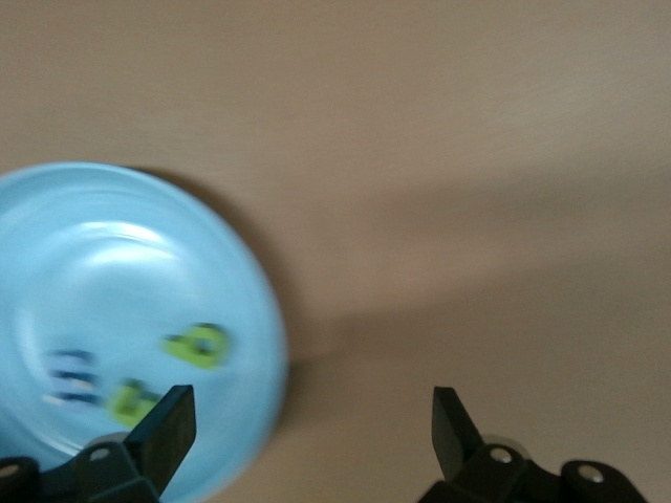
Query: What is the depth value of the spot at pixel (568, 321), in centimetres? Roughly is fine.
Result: 23 cm
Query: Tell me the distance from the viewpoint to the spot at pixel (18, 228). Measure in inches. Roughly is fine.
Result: 9 in
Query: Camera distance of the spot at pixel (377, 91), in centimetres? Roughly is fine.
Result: 22 cm
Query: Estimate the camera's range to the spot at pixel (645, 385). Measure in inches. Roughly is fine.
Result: 9 in
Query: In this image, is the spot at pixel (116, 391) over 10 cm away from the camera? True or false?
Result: true
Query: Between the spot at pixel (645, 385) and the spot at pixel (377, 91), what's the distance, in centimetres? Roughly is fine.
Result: 23 cm
